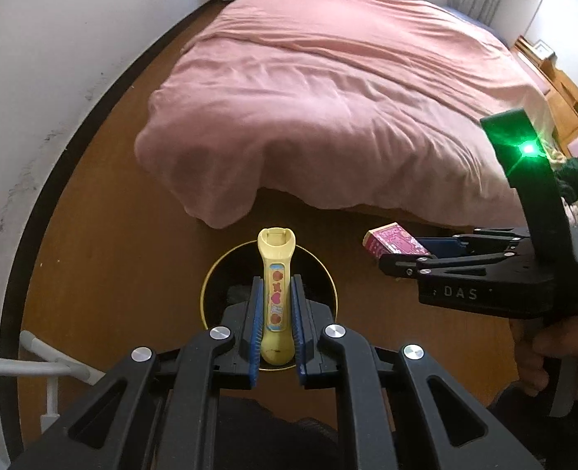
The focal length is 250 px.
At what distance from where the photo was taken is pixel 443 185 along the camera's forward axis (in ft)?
1.449

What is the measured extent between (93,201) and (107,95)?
53.3 cm

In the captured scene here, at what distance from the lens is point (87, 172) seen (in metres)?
0.698

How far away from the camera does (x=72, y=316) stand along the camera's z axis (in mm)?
507

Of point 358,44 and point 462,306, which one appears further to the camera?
point 358,44

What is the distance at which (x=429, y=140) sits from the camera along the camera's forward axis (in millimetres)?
392

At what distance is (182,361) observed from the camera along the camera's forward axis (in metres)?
0.062

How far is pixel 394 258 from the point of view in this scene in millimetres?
183

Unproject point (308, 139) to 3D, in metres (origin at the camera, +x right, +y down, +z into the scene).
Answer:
(0.030, -0.136, 0.346)

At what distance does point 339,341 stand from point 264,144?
12.36 inches

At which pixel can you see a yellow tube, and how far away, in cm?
(276, 283), 12.1 cm

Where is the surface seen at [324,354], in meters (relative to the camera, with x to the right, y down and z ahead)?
(0.012, 0.038, 0.074)

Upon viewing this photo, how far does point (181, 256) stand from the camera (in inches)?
25.74

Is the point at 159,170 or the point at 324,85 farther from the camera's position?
the point at 324,85

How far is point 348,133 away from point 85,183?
2.878 feet

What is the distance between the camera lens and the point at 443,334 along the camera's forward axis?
0.701 meters

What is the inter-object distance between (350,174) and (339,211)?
406 millimetres

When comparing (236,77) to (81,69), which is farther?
(81,69)
